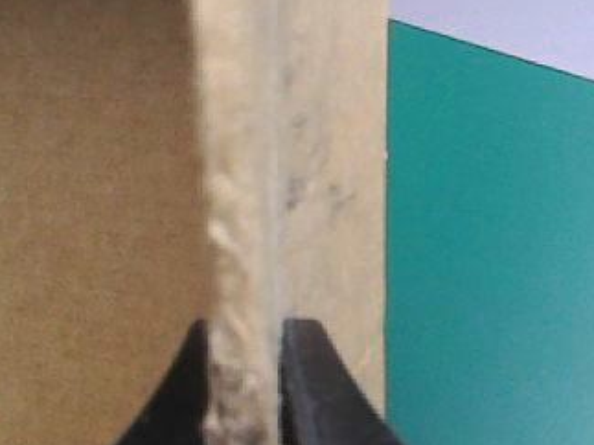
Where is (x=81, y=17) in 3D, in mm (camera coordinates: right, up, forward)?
(-49, 47, 202)

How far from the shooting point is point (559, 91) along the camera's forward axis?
0.646 metres

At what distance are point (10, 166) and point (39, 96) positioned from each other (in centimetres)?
1.9

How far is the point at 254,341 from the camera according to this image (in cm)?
9.4

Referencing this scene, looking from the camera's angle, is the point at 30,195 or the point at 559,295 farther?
the point at 559,295

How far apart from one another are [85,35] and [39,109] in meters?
0.022

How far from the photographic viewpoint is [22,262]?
8.72 inches

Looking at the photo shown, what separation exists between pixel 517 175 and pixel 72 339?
44.5 cm

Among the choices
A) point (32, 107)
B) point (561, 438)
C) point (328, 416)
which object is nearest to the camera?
point (328, 416)

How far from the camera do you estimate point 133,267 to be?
0.214 m

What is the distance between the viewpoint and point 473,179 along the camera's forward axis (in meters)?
0.622

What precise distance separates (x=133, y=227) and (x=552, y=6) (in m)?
1.600

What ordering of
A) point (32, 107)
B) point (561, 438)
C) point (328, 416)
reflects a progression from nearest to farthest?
point (328, 416)
point (32, 107)
point (561, 438)

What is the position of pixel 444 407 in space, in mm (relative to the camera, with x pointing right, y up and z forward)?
(83, -105, 537)

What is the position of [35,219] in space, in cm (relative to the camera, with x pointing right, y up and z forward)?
(-6.3, 0.1, 21.7)

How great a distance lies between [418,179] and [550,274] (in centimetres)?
11.4

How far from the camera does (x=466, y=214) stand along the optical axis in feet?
1.993

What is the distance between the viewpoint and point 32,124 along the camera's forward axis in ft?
0.695

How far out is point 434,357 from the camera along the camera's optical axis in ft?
1.825

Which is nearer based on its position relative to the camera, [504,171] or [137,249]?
[137,249]

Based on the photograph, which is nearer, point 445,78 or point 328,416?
point 328,416

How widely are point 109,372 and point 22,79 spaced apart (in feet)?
0.241

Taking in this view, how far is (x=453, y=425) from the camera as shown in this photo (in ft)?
1.738
